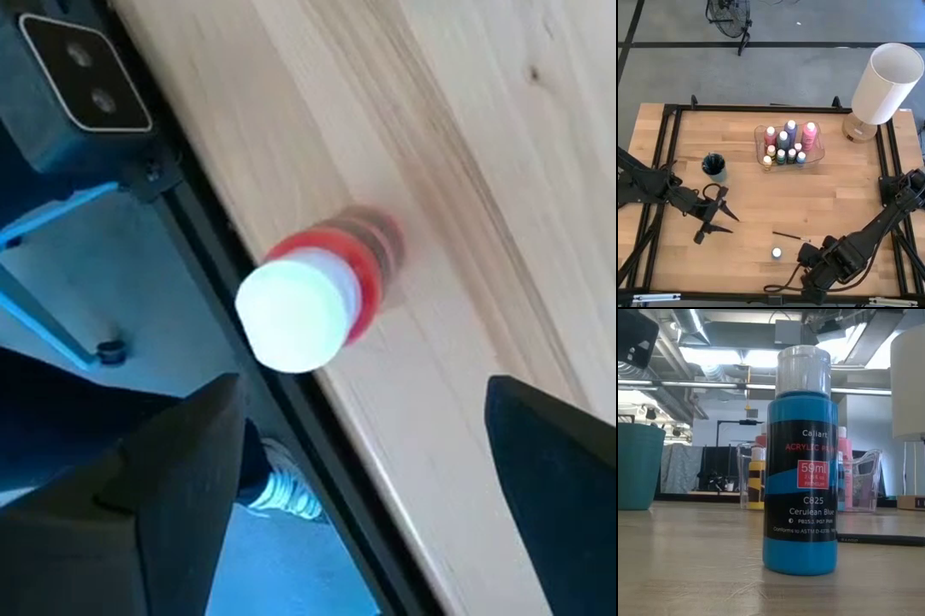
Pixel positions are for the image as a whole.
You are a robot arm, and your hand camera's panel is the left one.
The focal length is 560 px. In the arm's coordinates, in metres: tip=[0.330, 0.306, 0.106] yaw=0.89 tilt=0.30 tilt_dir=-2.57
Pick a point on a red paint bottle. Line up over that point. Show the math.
Red paint bottle: at (314, 307)
Where the gripper would land: (431, 276)
Error right in the image ≈ -0.017 m
Error up in the image ≈ 0.013 m, ignoring height (the point only appears below the landing spot because of the viewpoint)
Image right, in the arm's axes = (cos(yaw), sin(yaw)) = (cos(0.89), sin(0.89)) = (0.629, 0.777)
Image up, in the arm's axes = (-sin(yaw), cos(yaw)) = (-0.777, 0.629)
Move = error right × image right + error up × image up = -0.017 × (0.629, 0.777) + 0.013 × (-0.777, 0.629) = (-0.021, -0.005) m
Target = tip + move = (0.330, 0.306) + (-0.021, -0.005) = (0.309, 0.301) m
Distance to move = √((-0.021)² + (-0.005)²) = 0.022 m
Lined up already (within 0.02 m)? 0.022 ≥ 0.02, so no
